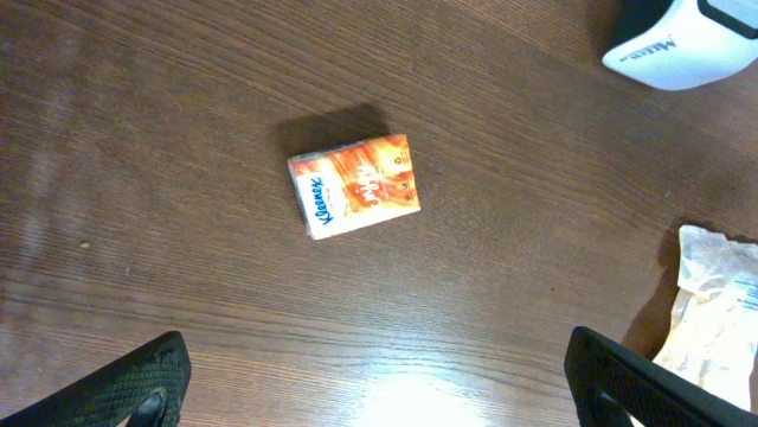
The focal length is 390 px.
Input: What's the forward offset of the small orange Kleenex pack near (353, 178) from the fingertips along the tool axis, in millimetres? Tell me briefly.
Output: Roughly 155 millimetres ahead of the tips.
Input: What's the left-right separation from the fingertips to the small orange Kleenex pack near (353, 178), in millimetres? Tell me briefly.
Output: 16 millimetres left.
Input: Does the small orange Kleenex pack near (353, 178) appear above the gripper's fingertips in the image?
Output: Yes.
